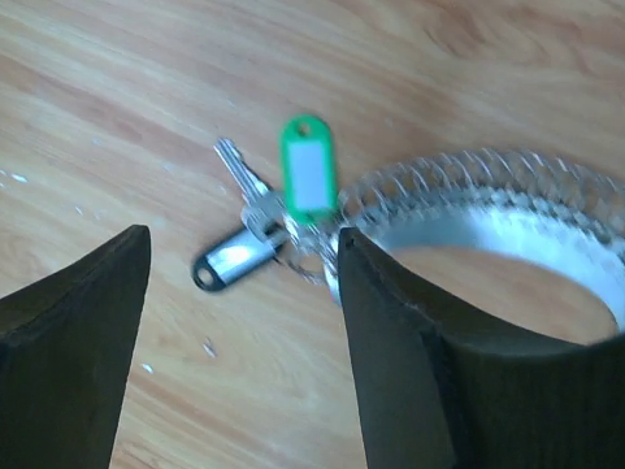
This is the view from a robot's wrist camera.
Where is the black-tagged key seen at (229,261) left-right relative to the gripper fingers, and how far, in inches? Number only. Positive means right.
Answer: -0.4
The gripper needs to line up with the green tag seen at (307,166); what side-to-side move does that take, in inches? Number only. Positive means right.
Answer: 1.0
